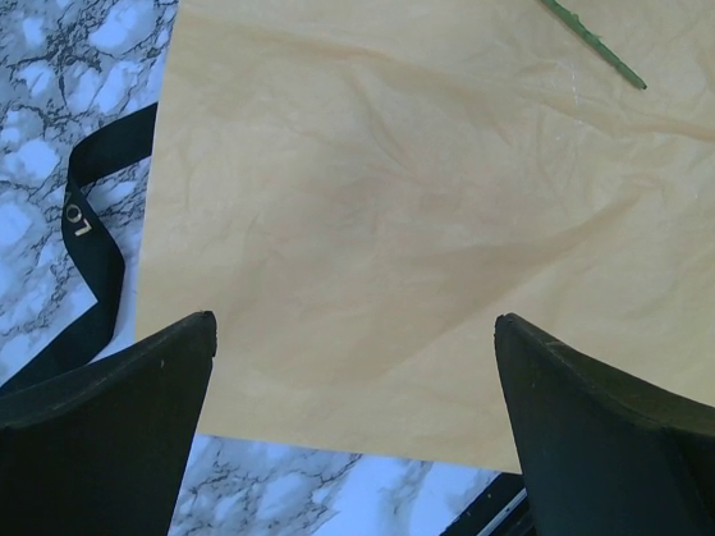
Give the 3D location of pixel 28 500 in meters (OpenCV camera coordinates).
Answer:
(-0.046, 0.033, 0.072)

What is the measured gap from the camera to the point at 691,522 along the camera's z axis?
0.197 ft

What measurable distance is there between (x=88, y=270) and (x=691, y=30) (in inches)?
15.05

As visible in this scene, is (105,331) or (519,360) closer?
(519,360)

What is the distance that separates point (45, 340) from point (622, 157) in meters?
0.376

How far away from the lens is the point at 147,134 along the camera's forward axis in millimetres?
288

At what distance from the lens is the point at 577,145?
0.304 m

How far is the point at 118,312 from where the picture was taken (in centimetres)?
30.6

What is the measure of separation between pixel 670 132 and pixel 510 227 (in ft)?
0.385

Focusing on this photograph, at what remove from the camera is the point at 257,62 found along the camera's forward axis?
0.284 metres

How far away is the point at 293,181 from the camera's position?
29.9 centimetres

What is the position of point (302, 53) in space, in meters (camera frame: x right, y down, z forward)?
(-0.031, -0.123, 0.284)

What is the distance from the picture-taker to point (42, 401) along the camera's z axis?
3.33 inches

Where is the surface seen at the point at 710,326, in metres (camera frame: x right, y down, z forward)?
(0.243, 0.041, 0.334)

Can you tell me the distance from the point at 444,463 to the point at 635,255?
192 mm

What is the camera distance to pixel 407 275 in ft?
1.036

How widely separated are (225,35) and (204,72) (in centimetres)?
2.4

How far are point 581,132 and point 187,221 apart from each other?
0.246 metres

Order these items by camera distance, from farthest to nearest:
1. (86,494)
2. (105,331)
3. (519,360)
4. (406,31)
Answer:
(105,331) → (406,31) → (519,360) → (86,494)

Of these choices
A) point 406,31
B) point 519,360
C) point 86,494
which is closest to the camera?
point 86,494

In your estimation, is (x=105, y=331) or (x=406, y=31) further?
(x=105, y=331)

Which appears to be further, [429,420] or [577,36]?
[429,420]

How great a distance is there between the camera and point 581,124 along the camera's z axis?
30.1 cm
